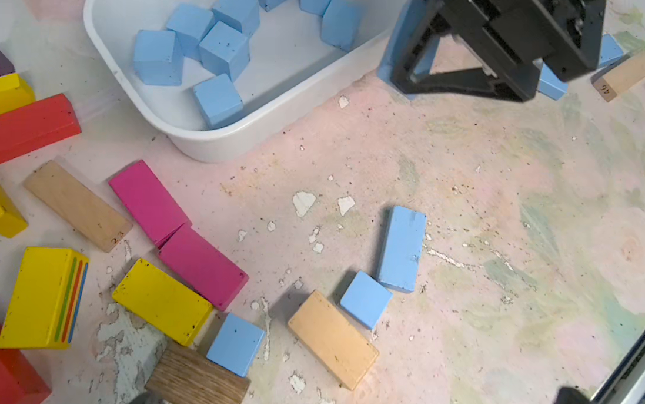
When you look at this photo, can you tell me which of the two, point (476, 226) or point (255, 376), is positioned farther away from the camera that took it? -> point (476, 226)
What's the depth of point (72, 337) in this frame (centimetres)? -> 28.3
Measure point (201, 189) to point (476, 226), straight line. Measure in centimetres. -> 23.0
distance from point (135, 154) to point (164, 323) (centimetres)? -> 13.0
what is distance of point (164, 323) to the camera
Measure in centimetres. -> 27.8
Compute the norm of the vector from point (336, 316) to point (255, 376). Measure in centimetres. -> 6.8
